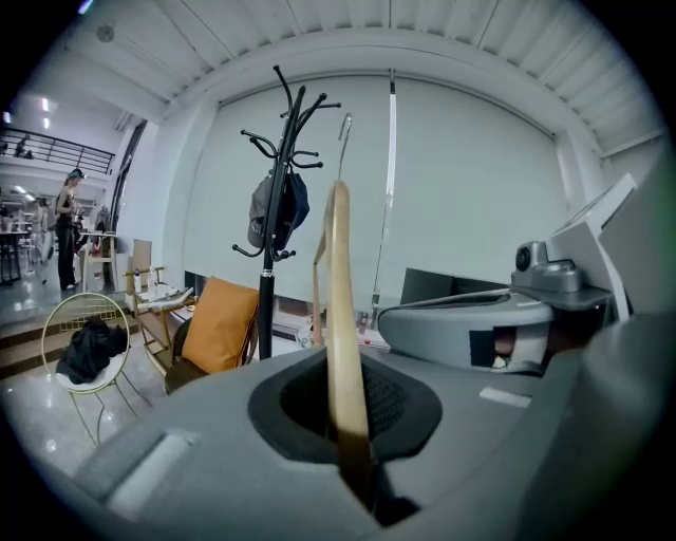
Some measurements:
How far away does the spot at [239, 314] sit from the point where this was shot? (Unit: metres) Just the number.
0.739
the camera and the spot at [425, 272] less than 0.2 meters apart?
no
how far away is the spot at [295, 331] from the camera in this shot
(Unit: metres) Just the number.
1.153
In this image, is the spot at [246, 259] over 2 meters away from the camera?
no
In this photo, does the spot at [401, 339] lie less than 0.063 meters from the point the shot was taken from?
no
